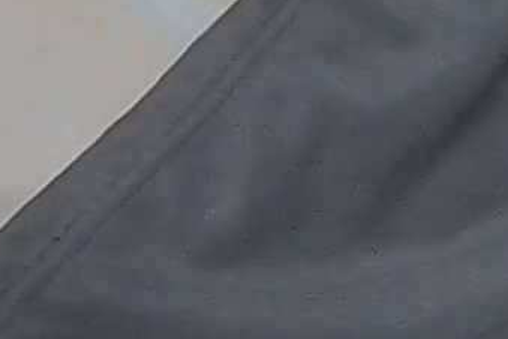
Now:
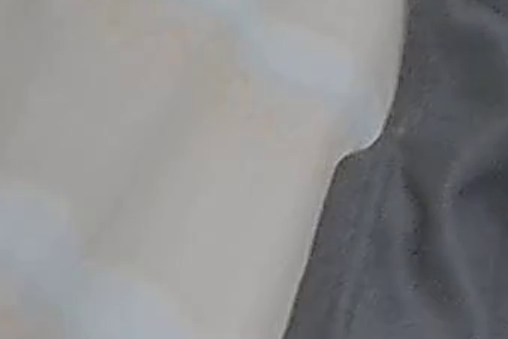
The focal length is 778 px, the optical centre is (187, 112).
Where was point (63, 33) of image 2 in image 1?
out of view
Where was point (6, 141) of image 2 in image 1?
out of view
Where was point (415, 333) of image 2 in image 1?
out of view
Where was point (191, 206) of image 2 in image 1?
out of view
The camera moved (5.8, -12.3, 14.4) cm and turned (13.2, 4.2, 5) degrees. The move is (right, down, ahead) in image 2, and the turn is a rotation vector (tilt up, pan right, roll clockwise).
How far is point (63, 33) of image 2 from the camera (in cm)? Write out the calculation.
Match in image 1: out of view, so can't triangulate
Depth ≈ 15.5 cm
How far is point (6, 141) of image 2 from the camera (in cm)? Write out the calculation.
Match in image 1: out of view, so can't triangulate
Depth ≈ 14.0 cm
